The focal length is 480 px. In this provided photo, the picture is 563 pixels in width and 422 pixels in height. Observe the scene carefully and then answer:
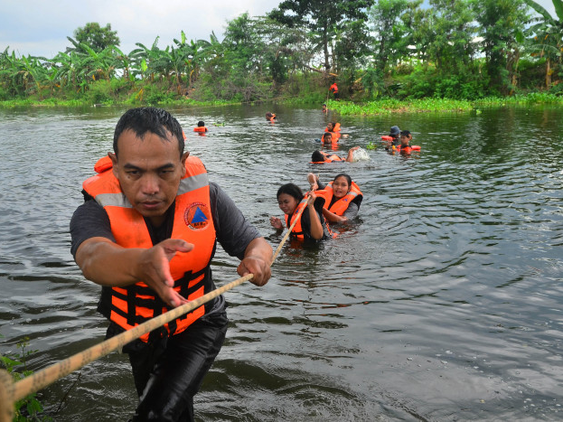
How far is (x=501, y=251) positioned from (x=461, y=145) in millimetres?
9253

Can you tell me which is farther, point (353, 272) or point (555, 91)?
point (555, 91)

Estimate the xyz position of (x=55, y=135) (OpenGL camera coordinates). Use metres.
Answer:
(-9.19, 3.05, -19.30)

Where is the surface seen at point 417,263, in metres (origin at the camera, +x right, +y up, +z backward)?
(1.64, -0.64, -5.80)

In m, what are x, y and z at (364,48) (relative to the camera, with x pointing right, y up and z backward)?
(6.44, 12.60, -36.96)

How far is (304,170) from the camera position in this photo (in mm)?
11552

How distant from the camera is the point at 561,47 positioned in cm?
3081

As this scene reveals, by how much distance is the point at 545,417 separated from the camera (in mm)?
3052

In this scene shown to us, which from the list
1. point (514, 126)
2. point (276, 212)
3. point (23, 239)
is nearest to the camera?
point (23, 239)

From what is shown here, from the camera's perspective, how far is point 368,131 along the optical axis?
18.8 meters

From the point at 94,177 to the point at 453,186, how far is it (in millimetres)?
8381

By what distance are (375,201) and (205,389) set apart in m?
6.02

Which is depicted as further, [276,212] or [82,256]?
[276,212]

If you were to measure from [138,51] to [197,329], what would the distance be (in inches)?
1839

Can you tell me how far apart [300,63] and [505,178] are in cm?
3282

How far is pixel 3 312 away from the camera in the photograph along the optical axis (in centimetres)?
449

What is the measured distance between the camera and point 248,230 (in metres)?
2.58

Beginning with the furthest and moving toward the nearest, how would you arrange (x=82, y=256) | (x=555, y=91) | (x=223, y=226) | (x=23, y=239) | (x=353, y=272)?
(x=555, y=91)
(x=23, y=239)
(x=353, y=272)
(x=223, y=226)
(x=82, y=256)

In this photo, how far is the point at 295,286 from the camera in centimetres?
530

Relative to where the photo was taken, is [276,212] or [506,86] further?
[506,86]

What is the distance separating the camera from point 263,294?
5.12 m

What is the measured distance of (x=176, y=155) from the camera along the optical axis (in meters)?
2.18

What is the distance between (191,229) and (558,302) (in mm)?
3967
